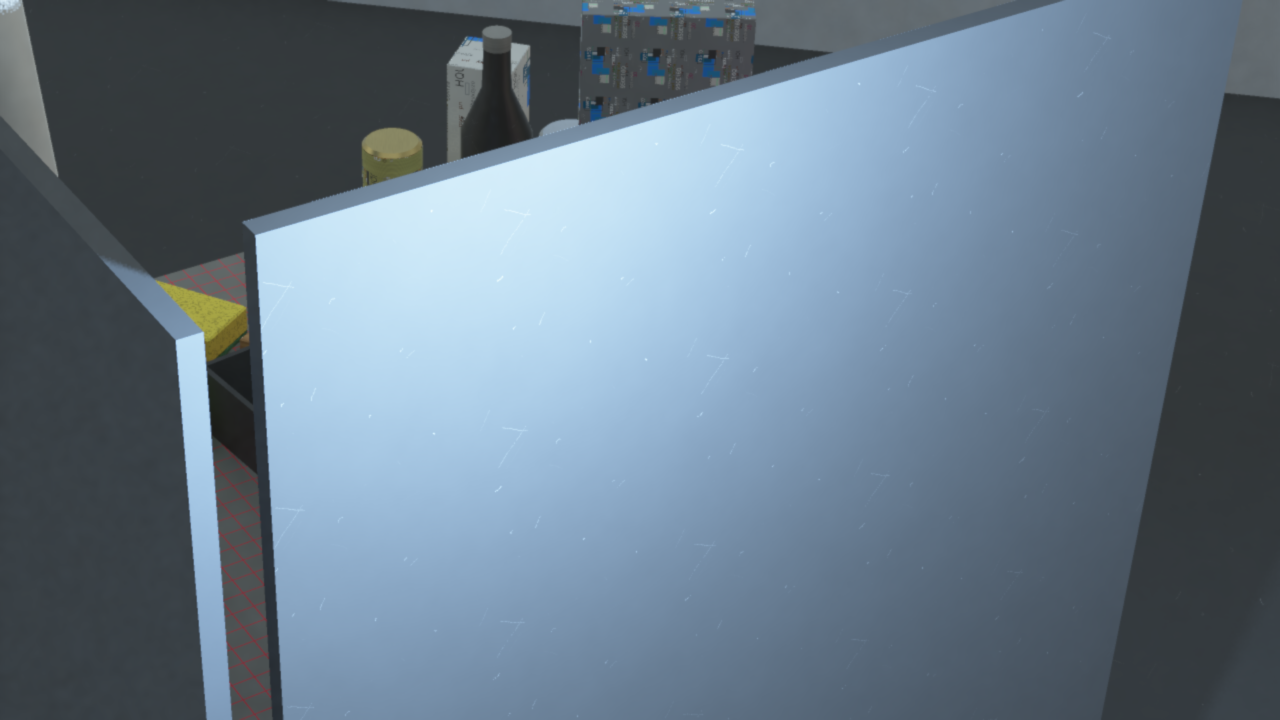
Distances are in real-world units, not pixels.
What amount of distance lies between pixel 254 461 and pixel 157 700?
0.470m

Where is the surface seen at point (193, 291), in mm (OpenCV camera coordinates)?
(-471, -72, 2523)

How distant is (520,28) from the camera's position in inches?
199.81

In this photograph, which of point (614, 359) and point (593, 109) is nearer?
point (614, 359)

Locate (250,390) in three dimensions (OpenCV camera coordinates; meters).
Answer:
(-0.389, 0.030, 2.392)

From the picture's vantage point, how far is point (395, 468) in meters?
1.768

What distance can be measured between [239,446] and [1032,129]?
83.6 centimetres

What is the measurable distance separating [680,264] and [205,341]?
2.553 feet

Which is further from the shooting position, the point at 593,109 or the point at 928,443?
the point at 593,109

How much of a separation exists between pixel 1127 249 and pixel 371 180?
87.9 centimetres

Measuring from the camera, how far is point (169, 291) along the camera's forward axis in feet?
8.270

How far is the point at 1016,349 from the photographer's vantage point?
84.18 inches

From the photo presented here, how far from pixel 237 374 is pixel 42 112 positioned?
353 mm

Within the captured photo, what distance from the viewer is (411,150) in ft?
8.591

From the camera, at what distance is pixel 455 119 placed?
8.726 feet

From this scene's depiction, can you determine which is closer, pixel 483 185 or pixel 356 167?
pixel 483 185

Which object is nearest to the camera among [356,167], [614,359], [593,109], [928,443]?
[614,359]

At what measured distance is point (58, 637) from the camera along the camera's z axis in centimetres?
207.2

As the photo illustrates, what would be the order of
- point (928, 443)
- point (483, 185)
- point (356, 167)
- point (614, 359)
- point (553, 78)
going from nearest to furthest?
point (483, 185) → point (614, 359) → point (928, 443) → point (356, 167) → point (553, 78)

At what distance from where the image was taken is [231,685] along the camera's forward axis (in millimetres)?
2068

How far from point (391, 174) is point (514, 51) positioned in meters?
0.196

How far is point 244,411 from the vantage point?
2.293 m

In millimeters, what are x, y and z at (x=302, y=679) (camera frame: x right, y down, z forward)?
(-257, 243, 1820)
